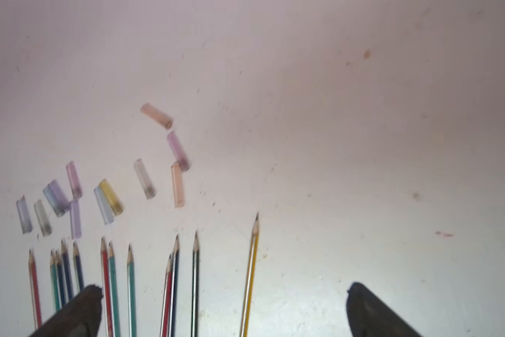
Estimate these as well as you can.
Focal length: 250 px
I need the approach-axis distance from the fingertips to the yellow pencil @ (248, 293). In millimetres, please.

about 116 millimetres

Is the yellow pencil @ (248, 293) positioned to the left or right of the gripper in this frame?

right

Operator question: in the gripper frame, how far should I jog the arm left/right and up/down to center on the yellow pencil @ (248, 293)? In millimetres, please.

right by 21 millimetres, down by 154 millimetres

